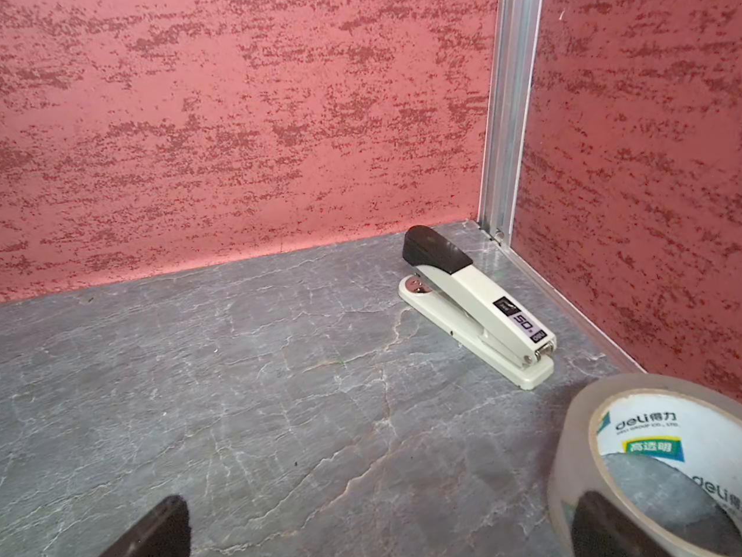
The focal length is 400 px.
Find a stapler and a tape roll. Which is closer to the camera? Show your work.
Stapler: at (480, 306), depth ≈ 28.5 cm
Tape roll: at (702, 475), depth ≈ 20.9 cm
Depths: 20.9 < 28.5
Answer: tape roll
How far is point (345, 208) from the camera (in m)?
0.478
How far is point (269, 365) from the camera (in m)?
0.309
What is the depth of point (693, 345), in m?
0.297
